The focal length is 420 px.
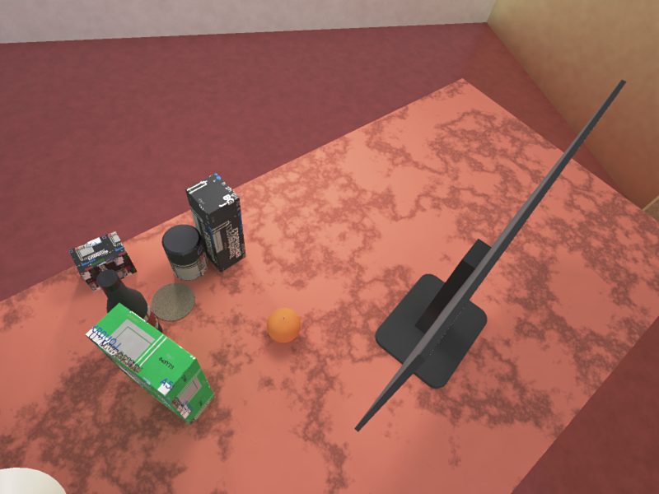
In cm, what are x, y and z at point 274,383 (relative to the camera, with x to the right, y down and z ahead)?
(-10.4, 25.9, 79.6)

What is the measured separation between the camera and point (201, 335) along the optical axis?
0.831m

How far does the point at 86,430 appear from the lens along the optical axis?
0.720 metres

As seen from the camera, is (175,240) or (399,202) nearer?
(175,240)

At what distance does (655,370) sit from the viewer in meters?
1.938

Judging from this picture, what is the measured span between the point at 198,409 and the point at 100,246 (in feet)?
1.234

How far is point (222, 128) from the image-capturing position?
249.1cm

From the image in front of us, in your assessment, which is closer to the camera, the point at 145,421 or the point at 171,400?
the point at 171,400

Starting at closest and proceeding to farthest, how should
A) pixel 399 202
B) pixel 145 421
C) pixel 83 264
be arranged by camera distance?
pixel 145 421 < pixel 83 264 < pixel 399 202

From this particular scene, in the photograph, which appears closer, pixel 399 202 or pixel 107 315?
pixel 107 315

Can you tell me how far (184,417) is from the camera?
680mm

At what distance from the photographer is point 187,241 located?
817 mm

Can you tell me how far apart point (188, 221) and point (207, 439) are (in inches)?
18.87

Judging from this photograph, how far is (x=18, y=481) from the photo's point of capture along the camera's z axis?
1.520 ft

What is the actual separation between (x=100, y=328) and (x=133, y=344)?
55mm

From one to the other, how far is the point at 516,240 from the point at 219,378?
77.1 cm

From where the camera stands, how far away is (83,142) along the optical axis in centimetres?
231.9

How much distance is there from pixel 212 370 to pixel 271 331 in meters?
0.133

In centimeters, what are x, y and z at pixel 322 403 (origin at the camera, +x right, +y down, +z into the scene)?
(-1.3, 29.4, 78.5)

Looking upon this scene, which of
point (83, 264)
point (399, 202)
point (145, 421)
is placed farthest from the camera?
point (399, 202)

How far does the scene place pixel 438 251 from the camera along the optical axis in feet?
3.295

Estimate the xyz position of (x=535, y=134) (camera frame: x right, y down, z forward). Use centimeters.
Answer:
(63.2, -34.4, 128.3)

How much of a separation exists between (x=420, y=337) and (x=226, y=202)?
473 mm
